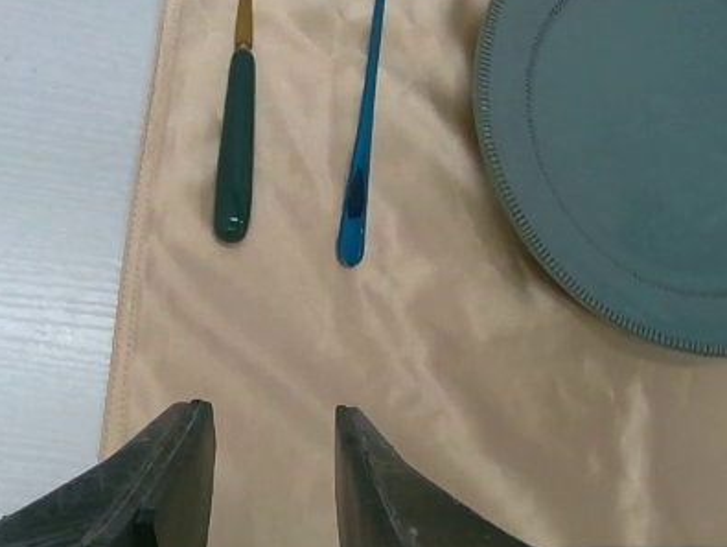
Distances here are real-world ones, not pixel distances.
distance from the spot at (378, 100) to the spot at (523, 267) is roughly 9.8 cm
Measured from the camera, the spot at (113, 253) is 28.1 cm away.
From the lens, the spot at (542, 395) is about 31.9 cm away.
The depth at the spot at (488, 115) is 32.4 cm.
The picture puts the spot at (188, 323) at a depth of 28.1 cm.
